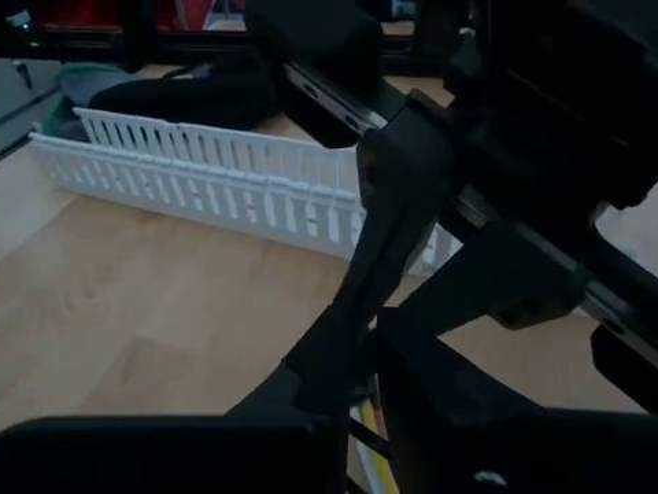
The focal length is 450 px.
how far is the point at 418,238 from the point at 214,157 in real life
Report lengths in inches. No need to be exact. Roughly 9 inches.
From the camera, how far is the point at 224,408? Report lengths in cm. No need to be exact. Roughly 21 centimetres.
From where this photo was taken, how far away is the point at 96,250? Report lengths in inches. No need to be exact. Roughly 12 inches.
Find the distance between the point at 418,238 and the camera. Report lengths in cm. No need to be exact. Roughly 14 centimetres.
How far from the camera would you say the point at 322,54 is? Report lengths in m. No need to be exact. Roughly 0.14 metres.
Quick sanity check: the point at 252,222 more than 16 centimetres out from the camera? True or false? True.
